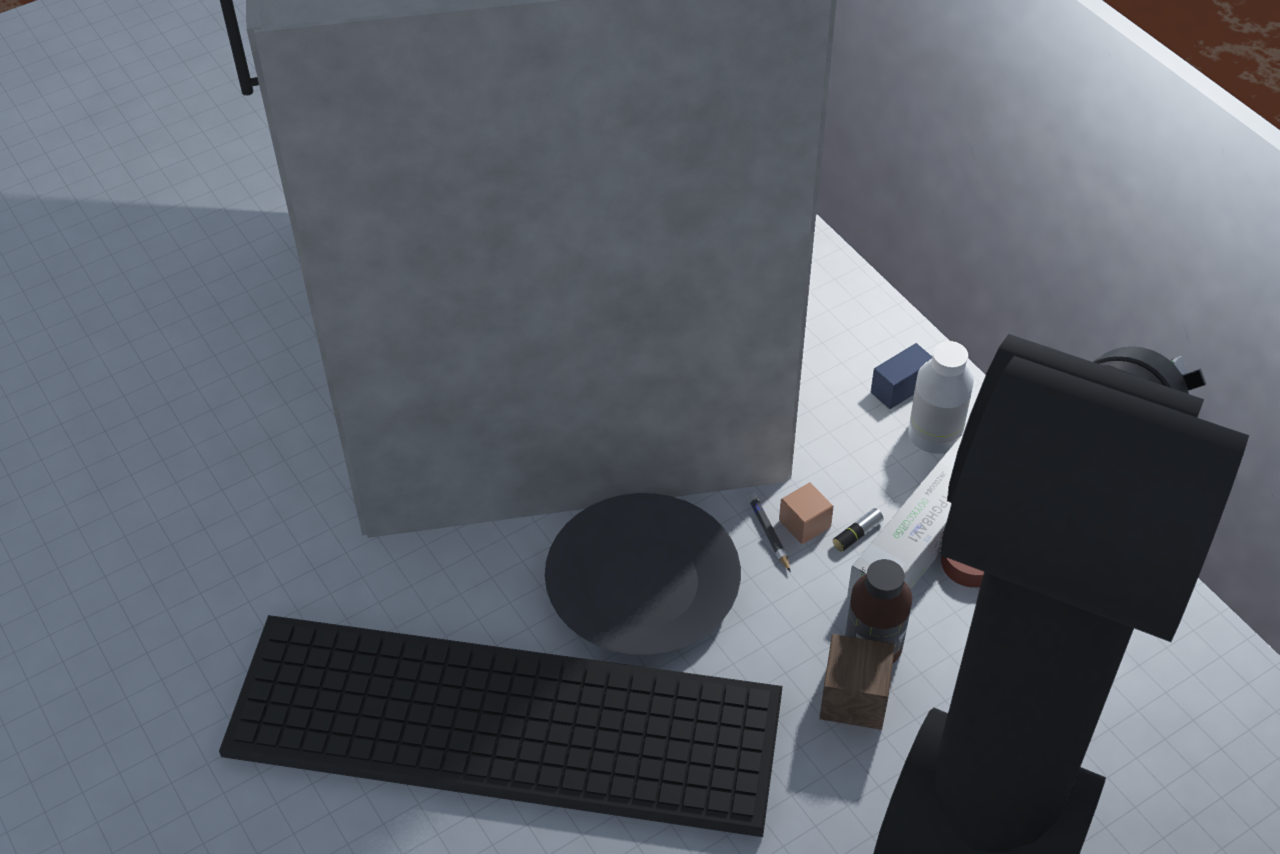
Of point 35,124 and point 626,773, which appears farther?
point 35,124

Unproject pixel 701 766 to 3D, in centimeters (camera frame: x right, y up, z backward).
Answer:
(4.8, -26.6, -133.7)

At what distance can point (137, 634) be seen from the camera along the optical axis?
1.44 m

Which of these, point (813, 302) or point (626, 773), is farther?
point (813, 302)

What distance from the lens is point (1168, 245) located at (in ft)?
5.67

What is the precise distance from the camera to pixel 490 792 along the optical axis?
132.9 cm

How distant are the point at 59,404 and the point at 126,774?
0.41 m

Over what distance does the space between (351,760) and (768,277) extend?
0.50 metres

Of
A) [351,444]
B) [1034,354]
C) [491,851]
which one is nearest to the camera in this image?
[1034,354]

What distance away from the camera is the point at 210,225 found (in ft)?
5.76

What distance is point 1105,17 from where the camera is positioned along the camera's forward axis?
1667 mm

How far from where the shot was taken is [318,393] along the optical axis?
5.272 ft

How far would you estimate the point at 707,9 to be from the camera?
1.12 metres

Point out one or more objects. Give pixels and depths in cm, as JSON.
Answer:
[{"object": "cube", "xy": [857, 681], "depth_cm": 134.2}, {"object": "keyboard", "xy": [509, 724], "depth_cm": 135.9}]

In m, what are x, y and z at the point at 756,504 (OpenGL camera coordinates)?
(0.103, -0.068, -1.508)

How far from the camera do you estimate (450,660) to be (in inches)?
55.04

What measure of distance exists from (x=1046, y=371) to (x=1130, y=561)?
10.6 cm

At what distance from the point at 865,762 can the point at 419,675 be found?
1.201ft
